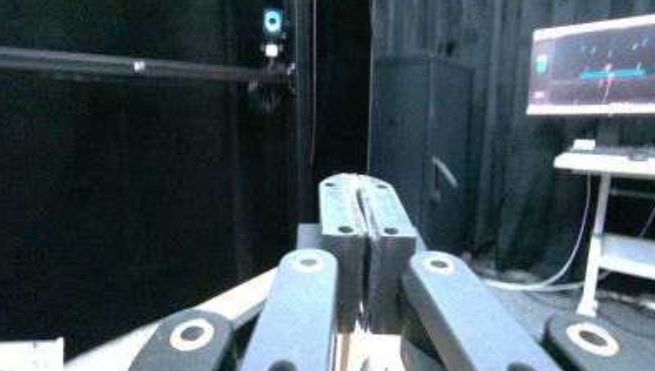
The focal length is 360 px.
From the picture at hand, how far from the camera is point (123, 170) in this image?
1107mm

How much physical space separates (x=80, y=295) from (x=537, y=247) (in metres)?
1.967

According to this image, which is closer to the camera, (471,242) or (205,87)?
(205,87)

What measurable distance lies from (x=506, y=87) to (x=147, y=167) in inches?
67.57

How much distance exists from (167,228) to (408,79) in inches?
43.64

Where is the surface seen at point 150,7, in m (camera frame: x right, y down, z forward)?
(-0.563, -0.566, 1.125)

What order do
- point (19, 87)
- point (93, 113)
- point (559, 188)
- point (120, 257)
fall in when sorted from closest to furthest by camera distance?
point (19, 87) < point (93, 113) < point (120, 257) < point (559, 188)

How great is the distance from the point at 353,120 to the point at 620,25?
1.068 meters

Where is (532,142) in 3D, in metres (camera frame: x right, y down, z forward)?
(1.023, -0.216, 1.806)

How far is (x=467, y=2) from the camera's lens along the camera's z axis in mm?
1917

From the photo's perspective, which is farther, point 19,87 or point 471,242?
point 471,242

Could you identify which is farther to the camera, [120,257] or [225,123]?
[225,123]

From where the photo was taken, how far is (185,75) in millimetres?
1122

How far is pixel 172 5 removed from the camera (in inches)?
46.30

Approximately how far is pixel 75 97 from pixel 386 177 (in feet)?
3.852

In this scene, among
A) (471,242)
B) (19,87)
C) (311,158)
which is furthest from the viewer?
(471,242)

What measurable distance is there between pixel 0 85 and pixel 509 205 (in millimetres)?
2076

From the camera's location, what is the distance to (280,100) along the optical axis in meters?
1.518

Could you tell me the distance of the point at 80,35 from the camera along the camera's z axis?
988 millimetres

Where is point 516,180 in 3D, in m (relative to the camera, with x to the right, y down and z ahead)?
(0.974, -0.026, 1.873)

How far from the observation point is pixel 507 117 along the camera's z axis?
1.876 metres

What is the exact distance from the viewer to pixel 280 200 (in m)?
1.620

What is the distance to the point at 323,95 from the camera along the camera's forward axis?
1.519 metres
